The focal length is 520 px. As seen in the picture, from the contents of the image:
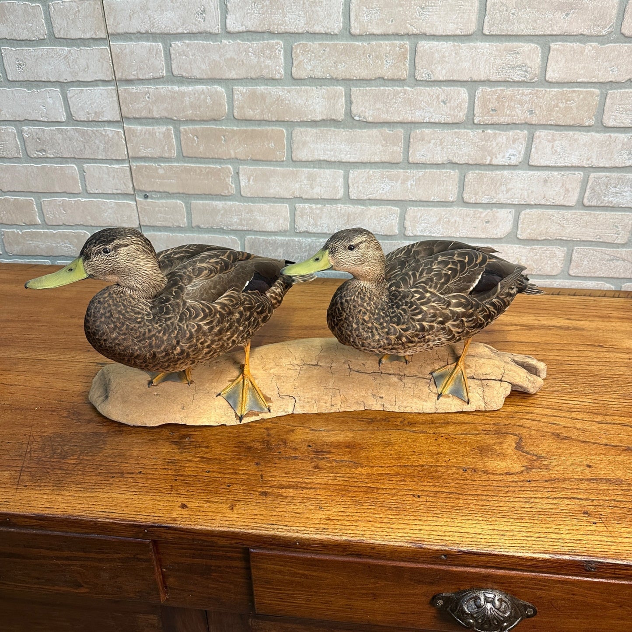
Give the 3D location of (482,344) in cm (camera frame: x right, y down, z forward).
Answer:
(34, 6, 105)

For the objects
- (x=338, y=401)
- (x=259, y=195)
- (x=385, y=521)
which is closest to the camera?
(x=385, y=521)

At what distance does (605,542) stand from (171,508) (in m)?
0.60

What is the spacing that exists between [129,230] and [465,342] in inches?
24.7

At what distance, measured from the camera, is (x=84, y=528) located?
74cm

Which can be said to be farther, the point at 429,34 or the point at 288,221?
the point at 288,221

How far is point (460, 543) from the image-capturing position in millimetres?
692

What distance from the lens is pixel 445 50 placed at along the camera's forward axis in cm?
113

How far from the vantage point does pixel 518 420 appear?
91cm

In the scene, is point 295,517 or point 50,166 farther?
point 50,166

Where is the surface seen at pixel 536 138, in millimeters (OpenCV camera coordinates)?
(516, -414, 1205)

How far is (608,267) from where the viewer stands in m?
1.36

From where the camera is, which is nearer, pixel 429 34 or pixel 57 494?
pixel 57 494

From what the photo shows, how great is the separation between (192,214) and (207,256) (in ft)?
1.70

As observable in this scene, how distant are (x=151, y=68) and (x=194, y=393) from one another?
2.62 feet

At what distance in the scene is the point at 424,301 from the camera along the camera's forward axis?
2.77 feet

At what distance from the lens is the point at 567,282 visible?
1397mm

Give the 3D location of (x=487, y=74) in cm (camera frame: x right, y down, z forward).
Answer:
(38, -54, 115)

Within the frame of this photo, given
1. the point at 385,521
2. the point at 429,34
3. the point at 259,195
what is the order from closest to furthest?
the point at 385,521
the point at 429,34
the point at 259,195

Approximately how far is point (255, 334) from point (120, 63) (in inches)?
28.6

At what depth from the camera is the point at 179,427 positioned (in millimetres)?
902

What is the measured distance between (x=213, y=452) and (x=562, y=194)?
102cm

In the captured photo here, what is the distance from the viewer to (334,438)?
2.86 feet
